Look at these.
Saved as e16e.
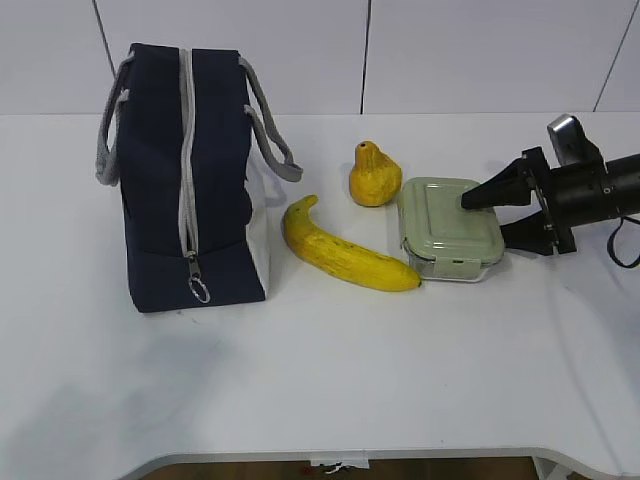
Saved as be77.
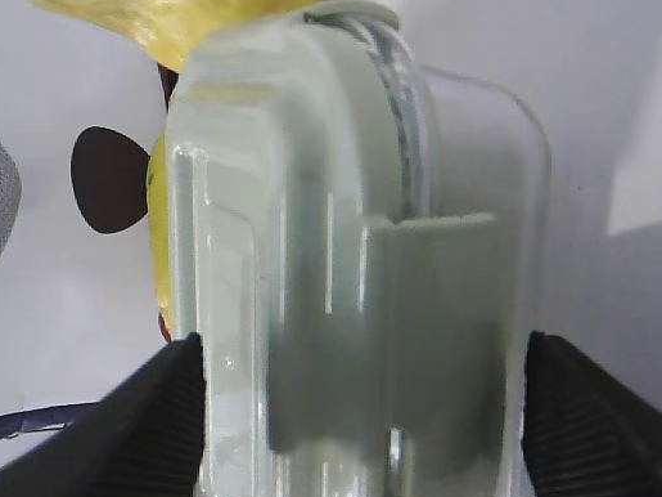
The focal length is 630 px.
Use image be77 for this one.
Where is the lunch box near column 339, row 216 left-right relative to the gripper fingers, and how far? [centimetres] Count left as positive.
+0.3
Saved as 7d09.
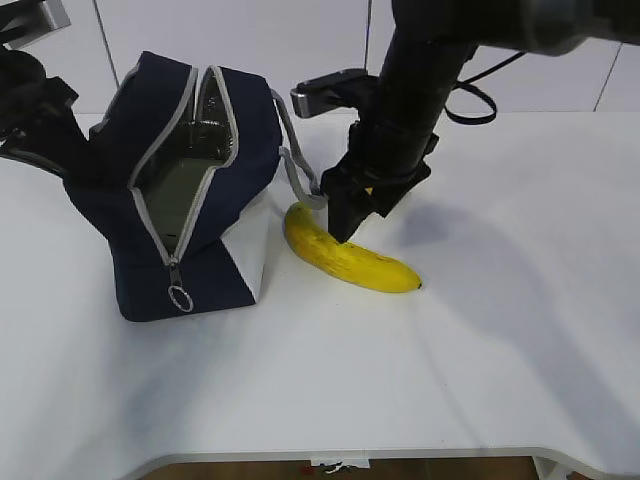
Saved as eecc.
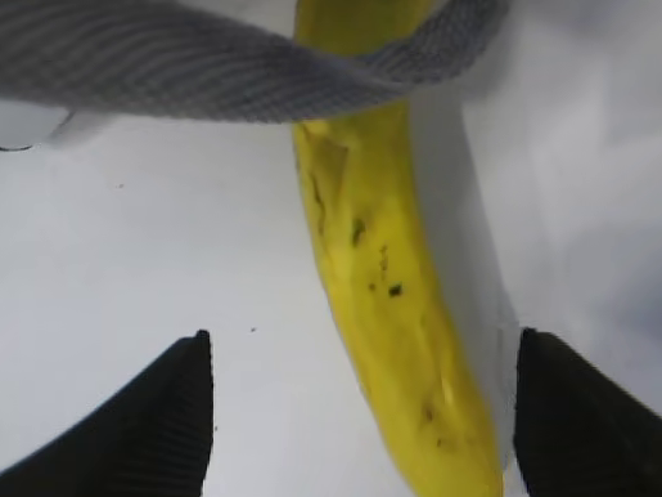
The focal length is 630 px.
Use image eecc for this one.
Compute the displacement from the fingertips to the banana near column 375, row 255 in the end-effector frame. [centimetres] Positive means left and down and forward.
[-0.5, -0.1, +5.1]
